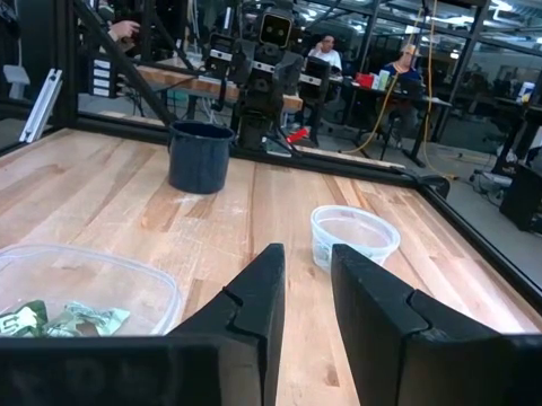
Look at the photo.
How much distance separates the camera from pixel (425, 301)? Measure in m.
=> 0.069 meters
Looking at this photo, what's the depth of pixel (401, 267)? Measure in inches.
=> 18.4 inches
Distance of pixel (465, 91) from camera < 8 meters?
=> yes
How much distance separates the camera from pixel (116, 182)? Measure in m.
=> 0.537 meters
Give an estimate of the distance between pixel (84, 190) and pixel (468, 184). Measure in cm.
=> 387.6 centimeters
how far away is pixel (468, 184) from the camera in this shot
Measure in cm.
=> 365.8 centimeters
